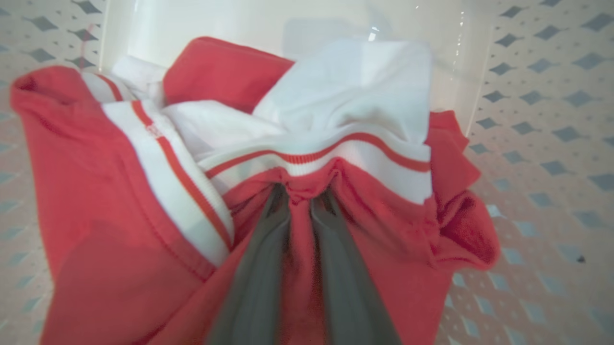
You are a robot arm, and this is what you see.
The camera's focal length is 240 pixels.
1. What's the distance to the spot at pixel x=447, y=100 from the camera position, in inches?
The distance from the camera to the spot at pixel x=447, y=100 is 5.0 inches.
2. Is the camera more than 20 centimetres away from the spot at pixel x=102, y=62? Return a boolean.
false
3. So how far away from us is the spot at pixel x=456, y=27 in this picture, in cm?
From the lens, the spot at pixel x=456, y=27 is about 11.8 centimetres away.
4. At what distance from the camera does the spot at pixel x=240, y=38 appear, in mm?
Seen from the camera, the spot at pixel x=240, y=38 lies at a depth of 128 millimetres.
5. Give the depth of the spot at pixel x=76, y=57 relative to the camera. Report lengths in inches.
The camera sees the spot at pixel x=76, y=57 at a depth of 4.3 inches.
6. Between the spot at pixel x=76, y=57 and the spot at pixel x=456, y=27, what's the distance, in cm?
The direct distance between the spot at pixel x=76, y=57 and the spot at pixel x=456, y=27 works out to 19.1 centimetres.
